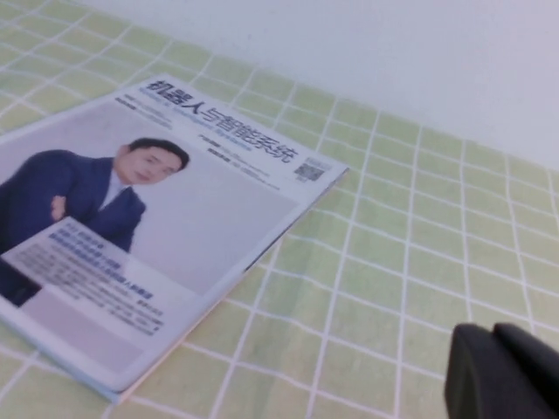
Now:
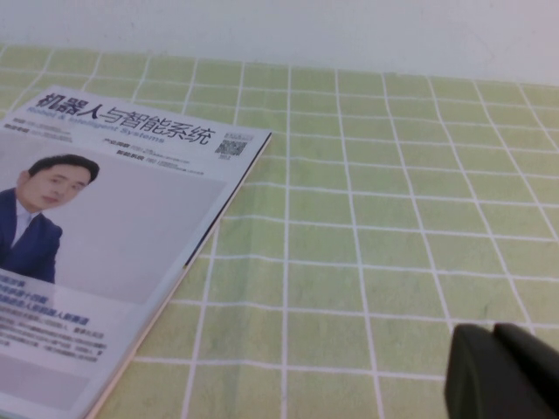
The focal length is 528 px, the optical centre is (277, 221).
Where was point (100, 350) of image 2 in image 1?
[156, 326]
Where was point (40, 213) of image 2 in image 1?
[130, 186]
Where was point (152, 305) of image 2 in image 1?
[209, 298]
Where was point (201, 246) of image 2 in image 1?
[262, 256]
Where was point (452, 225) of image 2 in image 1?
[497, 302]
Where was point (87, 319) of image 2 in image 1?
[151, 295]
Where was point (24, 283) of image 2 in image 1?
[103, 246]
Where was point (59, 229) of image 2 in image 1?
[144, 205]
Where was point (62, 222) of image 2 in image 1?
[148, 200]
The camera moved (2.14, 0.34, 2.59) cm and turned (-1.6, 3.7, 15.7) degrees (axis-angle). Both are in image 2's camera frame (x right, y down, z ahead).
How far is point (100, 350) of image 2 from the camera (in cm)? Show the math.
Same point in image 1: (156, 326)
Lens distortion: small
Without the rotation = (156, 326) rotated by (1.6, -3.7, -15.7) degrees = (152, 346)
Shift in x = 152 - 100 = 52 px
Pixels from centre = 152 - 277 = -125 px
Depth = (focal length * move right - pixels from centre * move ahead) / shift = (528 * 2.14 - (-125) * 2.59) / 52 = (1129.92 - (-323.75)) / 52 = 1453.67 / 52 = 28.0 cm
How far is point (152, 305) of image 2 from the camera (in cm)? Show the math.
Same point in image 1: (209, 298)
Lens distortion: small
Without the rotation = (209, 298) rotated by (1.6, -3.7, -15.7) degrees = (196, 304)
Shift in x = 196 - 152 = 44 px
Pixels from centre = 196 - 277 = -81 px
Depth = (focal length * move right - pixels from centre * move ahead) / shift = (528 * 2.14 - (-81) * 2.59) / 44 = (1129.92 - (-209.79)) / 44 = 1339.71 / 44 = 30.4 cm
